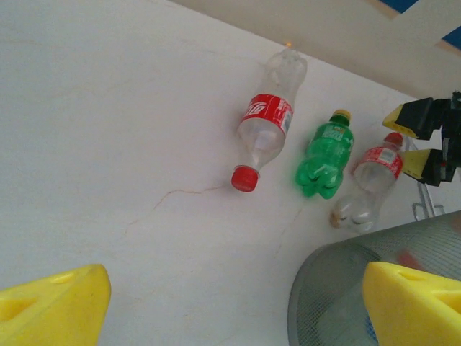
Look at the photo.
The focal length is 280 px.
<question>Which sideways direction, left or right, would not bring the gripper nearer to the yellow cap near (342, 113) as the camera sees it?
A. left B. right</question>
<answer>A</answer>
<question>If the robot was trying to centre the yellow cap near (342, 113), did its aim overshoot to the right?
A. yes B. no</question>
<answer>B</answer>
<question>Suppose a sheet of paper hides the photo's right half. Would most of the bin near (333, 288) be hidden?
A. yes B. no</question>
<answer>A</answer>
